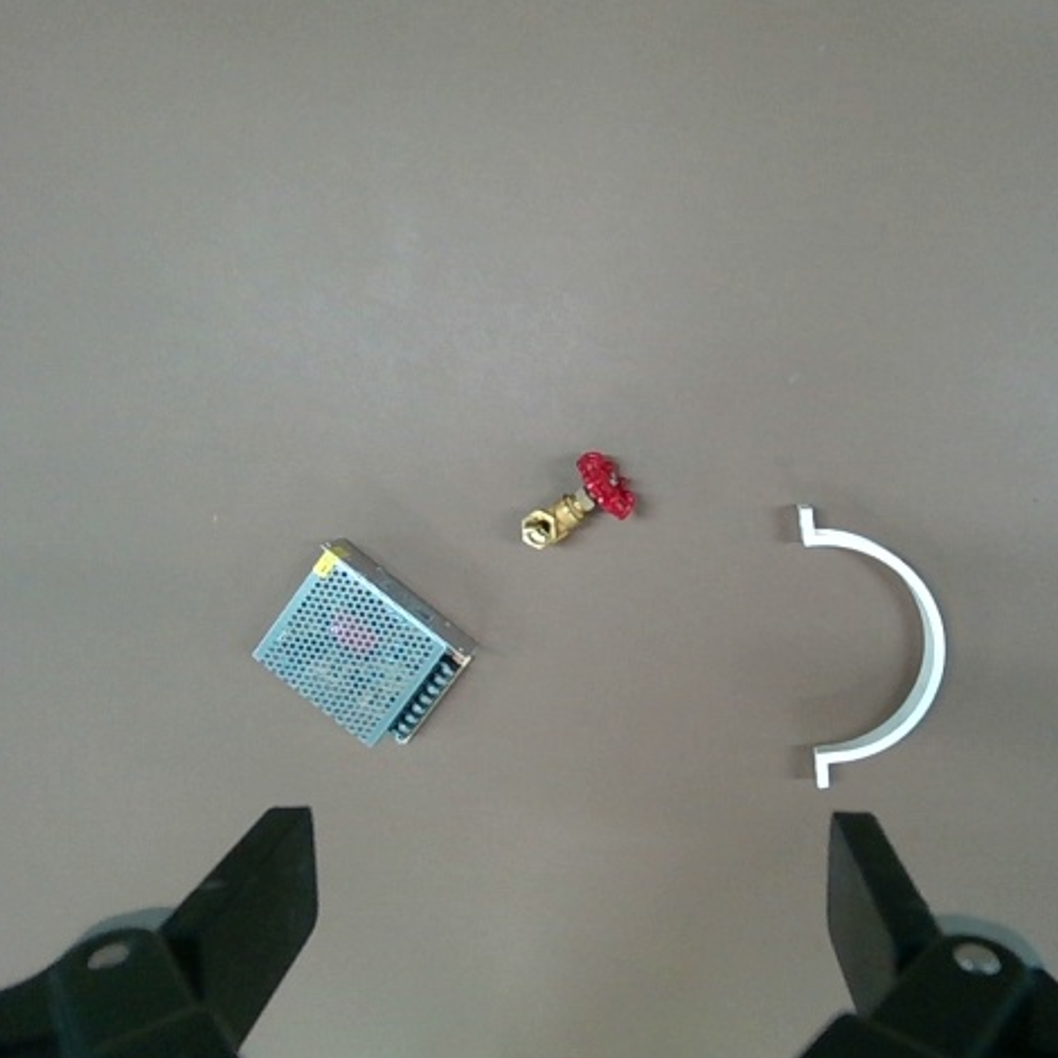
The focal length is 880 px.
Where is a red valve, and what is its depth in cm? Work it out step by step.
Location: (602, 476)
Edges: (585, 453), (624, 516)
Size in pixels = sqrt((624 - 585)**2 + (516 - 453)**2) = 74 px
Actual size ~ 5.0 cm
Depth = focal length * actual size / size in pixels = 880 * 5.0 / 74 = 59.5 cm
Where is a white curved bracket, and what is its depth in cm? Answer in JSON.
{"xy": [892, 732], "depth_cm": 60.1}
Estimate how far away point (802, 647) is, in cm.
62.4
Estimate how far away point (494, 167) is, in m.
0.603
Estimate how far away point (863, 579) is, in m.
0.614
